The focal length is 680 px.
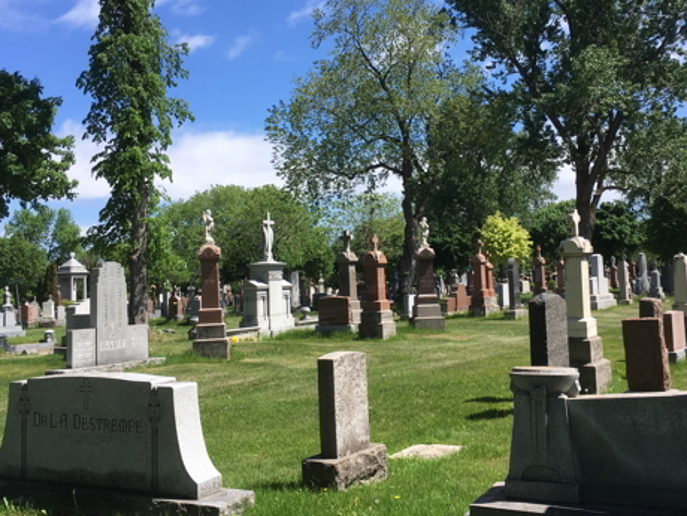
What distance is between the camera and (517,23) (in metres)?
30.3

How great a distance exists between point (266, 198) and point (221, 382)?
44.5m

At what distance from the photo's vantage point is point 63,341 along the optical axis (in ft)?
69.6

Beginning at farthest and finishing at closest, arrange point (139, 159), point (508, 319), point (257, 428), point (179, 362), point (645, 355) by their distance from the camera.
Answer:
point (508, 319) > point (139, 159) > point (179, 362) > point (257, 428) > point (645, 355)

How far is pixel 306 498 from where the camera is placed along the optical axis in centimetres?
534

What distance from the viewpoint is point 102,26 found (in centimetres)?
2084

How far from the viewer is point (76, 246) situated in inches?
896

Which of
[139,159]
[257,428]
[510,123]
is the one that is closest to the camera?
[257,428]

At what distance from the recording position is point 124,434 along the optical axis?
17.2 feet

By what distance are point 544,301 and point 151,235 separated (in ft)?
52.8

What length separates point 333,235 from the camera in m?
59.2

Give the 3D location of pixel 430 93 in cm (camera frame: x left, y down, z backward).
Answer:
(-417, -784, -3197)

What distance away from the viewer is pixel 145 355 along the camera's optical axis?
1549cm

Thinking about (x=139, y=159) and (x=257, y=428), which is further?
(x=139, y=159)

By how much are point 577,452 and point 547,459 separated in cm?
18

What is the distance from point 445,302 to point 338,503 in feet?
97.2

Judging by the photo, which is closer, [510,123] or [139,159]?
[139,159]

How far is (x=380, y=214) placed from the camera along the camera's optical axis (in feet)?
200

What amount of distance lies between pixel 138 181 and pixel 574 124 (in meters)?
19.2

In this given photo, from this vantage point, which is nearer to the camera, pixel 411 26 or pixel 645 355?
pixel 645 355

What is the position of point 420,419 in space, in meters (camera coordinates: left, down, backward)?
(-1.01, 2.11, -8.93)

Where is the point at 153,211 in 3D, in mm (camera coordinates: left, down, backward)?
(6107, -1491, -21793)

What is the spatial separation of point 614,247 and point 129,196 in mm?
43182
